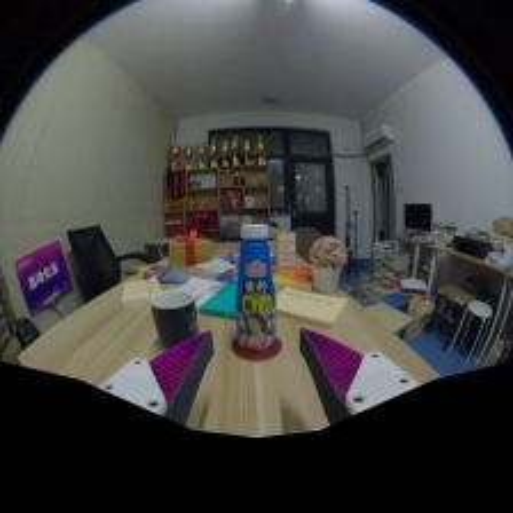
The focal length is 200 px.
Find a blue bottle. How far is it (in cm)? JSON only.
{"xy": [255, 291], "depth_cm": 30.4}
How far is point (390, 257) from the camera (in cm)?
192.8
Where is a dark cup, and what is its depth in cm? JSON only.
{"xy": [175, 317], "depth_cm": 27.8}
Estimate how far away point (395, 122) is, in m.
1.942
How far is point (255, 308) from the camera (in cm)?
30.7
